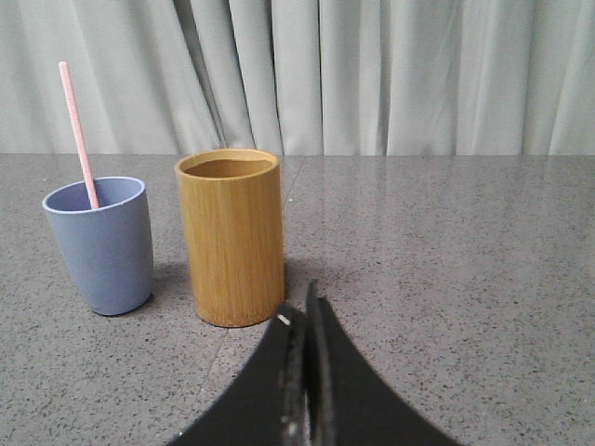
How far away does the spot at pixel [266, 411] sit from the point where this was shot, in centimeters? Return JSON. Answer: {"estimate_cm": 6.9}
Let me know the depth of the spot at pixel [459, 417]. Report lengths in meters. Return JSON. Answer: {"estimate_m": 0.288}
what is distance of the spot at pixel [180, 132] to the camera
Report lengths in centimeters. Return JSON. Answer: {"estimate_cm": 84.1}
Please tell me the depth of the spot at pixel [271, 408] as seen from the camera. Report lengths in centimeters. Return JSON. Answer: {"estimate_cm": 7.0}
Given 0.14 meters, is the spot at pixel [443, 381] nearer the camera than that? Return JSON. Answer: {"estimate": false}
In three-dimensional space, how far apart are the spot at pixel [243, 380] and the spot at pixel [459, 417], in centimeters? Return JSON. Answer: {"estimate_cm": 25.7}
